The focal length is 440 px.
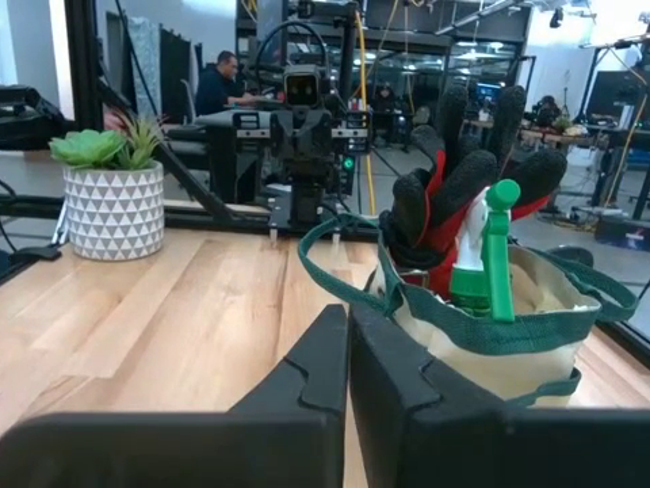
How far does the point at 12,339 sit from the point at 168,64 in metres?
5.370

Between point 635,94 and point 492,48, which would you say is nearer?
point 635,94

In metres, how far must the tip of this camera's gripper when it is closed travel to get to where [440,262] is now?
0.198

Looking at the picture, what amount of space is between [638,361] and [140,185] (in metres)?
0.631

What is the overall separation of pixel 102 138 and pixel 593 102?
4.830 m

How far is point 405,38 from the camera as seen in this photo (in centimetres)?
584.7

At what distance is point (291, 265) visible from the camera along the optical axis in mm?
652

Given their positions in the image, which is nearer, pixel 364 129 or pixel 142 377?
pixel 142 377

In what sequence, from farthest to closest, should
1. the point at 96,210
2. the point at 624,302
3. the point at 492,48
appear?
the point at 492,48 > the point at 96,210 > the point at 624,302

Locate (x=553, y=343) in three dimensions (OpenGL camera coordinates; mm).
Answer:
(119, -52, -232)

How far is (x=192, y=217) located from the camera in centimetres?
76.9

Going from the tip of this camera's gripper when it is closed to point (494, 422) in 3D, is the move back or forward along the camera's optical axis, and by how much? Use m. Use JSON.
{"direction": "back", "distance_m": 0.067}

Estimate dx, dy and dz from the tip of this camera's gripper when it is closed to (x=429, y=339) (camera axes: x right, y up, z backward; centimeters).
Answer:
(5.5, -3.7, -14.9)

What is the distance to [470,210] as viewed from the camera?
0.275m

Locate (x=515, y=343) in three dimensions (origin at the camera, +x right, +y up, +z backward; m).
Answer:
(0.098, -0.051, -0.229)

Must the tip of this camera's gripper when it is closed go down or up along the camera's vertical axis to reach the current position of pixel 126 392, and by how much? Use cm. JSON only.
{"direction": "down", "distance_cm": 10.4}

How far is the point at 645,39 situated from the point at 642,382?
5.665m

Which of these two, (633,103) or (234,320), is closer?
(234,320)

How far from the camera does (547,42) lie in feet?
17.228

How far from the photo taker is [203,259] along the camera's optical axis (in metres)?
0.638

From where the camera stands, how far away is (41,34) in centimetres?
488.9

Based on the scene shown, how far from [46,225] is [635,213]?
5.010 meters

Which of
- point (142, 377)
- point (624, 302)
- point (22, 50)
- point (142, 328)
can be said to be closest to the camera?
point (624, 302)

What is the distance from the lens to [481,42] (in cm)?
556.9

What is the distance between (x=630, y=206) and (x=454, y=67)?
2.670 m

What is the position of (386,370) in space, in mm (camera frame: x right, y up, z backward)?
(10, -21, -72)

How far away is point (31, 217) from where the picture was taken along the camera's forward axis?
0.754 metres
